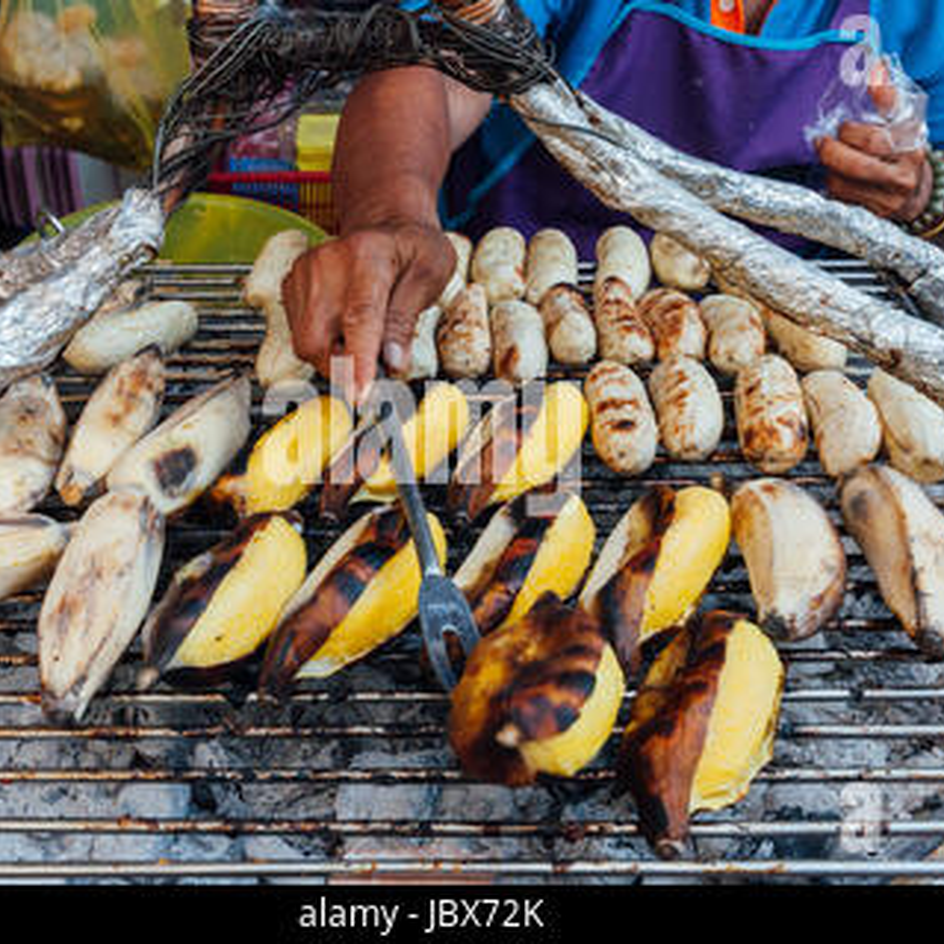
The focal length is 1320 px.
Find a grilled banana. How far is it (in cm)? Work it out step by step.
Pixel: (700, 727)
Opposite edges: (653, 845), (744, 620)
Apparent size = sqrt((744 - 653)^2 + (845 - 620)^2) = 243 px
True size: about 12.7 cm
Depth = focal length * true size / apparent size = 1320 * 12.7 / 243 = 69.0 cm
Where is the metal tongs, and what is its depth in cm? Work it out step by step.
Pixel: (435, 579)
Opposite edges: (387, 402), (452, 688)
Apparent size = sqrt((452 - 387)^2 + (688 - 402)^2) = 293 px
True size: about 16.4 cm
Depth = focal length * true size / apparent size = 1320 * 16.4 / 293 = 73.9 cm
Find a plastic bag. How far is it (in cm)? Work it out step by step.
Pixel: (874, 104)
Opposite edges: (821, 101), (927, 107)
Apparent size = sqrt((927 - 821)^2 + (107 - 101)^2) = 106 px
True size: about 8.7 cm
Depth = focal length * true size / apparent size = 1320 * 8.7 / 106 = 108.3 cm
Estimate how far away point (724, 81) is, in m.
1.108
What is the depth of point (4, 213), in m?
1.530
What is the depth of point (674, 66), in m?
1.119
